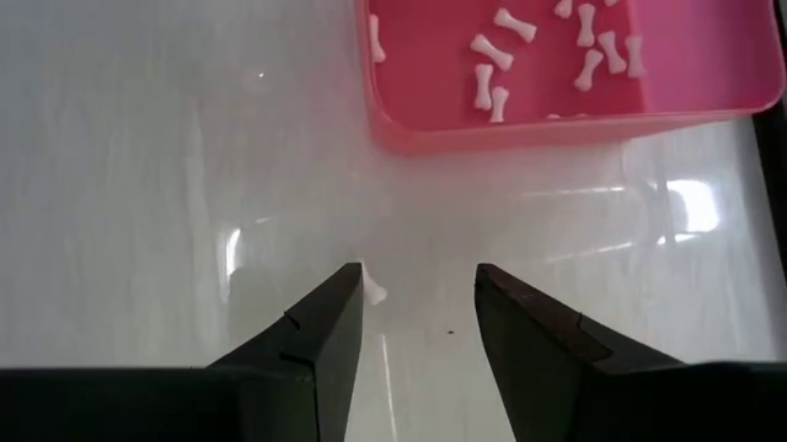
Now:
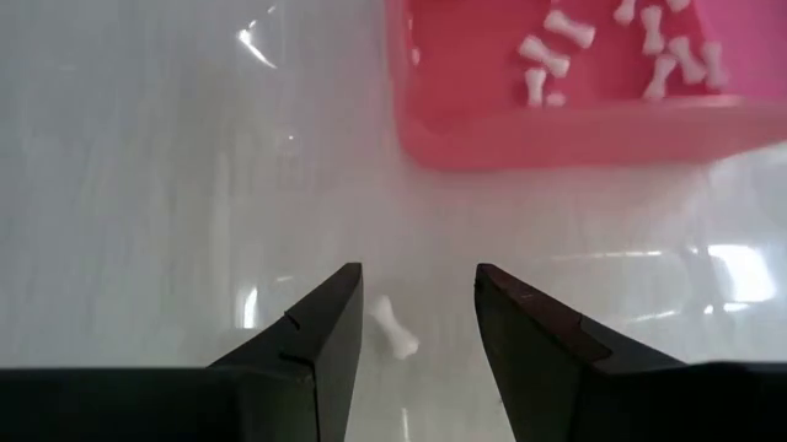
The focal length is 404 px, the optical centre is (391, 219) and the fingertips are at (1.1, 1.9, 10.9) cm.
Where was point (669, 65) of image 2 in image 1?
[597, 59]
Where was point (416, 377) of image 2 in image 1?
[389, 314]
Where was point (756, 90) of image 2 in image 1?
[672, 90]
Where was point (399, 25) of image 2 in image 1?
[364, 24]
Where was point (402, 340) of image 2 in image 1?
[376, 293]
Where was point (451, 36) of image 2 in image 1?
[412, 33]
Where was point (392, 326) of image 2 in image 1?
[368, 284]
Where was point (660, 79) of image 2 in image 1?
[589, 71]
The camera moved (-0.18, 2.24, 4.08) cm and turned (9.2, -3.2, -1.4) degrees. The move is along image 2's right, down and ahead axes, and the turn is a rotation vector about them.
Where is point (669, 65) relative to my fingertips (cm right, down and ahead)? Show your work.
In image 1: (597, 59)
Lens distortion: small
With the camera's turn undone = (597, 59) rotated by (-9.2, 3.2, 1.4) degrees = (619, 132)
Shift in y = 132 - 65 = 67 px
Pixels from centre = 132 - 219 = -87 px
Depth = (focal length × move down - pixels from centre × move ahead) / shift = (404 × 2.24 - (-87) × 4.08) / 67 = (904.96 - (-354.96)) / 67 = 1259.92 / 67 = 18.8 cm
Right of the camera ≈ 13.2 cm
Down from the camera ≈ -7.3 cm
From the fingertips = (right, down, depth) - fingertips = (13.2, -7.3, 18.8) - (1.1, 1.9, 10.9) = (12.1, -9.2, 7.9) cm
Is that point where the fingertips would close? no
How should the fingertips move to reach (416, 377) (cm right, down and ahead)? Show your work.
In image 1: (389, 314)
Lens distortion: small
With the camera's turn undone = (389, 314) rotated by (-9.2, 3.2, 1.4) degrees = (409, 386)
Shift in y = 386 - 377 = 9 px, too small to triangulate
Estimated depth ≈ 15.2 cm
Right of the camera = (x - centre x) × depth / focal length = (416 - 391) × 15.2 / 404 = 0.9 cm
Down from the camera = (y - centre y) × depth / focal length = (377 - 219) × 15.2 / 404 = 5.9 cm
From the fingertips = (right, down, depth) - fingertips = (0.9, 5.9, 15.2) - (1.1, 1.9, 10.9) = (-0.2, 4.0, 4.3) cm
Is that point where the fingertips would close? no
